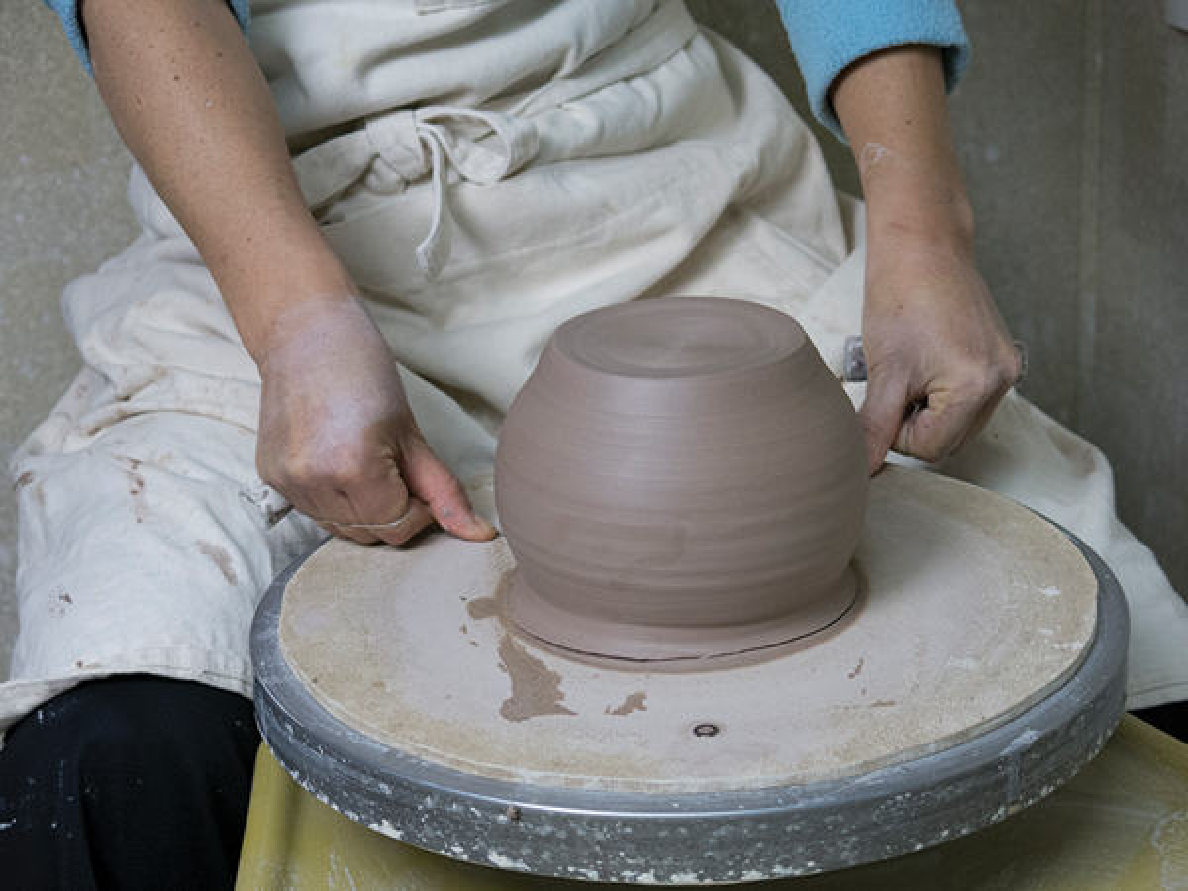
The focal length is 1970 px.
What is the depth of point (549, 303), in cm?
96.6
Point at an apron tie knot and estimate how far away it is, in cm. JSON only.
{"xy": [418, 157], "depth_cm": 92.8}
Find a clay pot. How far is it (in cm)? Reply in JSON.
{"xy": [682, 484], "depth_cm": 71.0}
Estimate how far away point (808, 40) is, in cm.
95.5
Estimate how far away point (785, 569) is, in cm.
72.2
